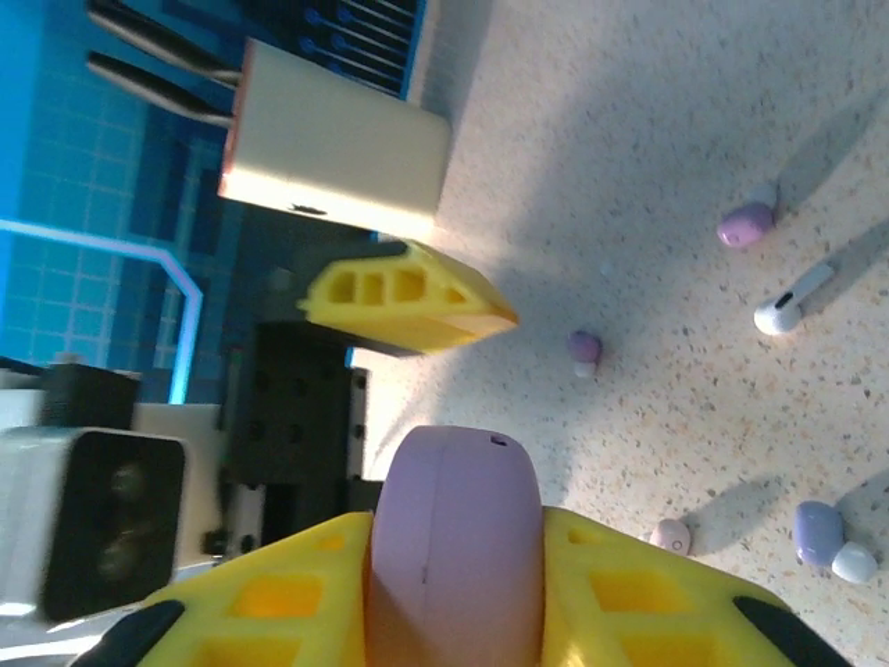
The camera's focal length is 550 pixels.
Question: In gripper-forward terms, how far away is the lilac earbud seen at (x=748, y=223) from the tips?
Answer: 154mm

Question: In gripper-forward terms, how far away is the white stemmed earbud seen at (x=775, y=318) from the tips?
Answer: 121mm

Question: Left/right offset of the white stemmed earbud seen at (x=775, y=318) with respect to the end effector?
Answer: Right by 124mm

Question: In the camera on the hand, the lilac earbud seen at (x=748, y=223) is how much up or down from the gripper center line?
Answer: Up by 16mm

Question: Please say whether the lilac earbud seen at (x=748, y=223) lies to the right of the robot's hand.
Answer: Yes

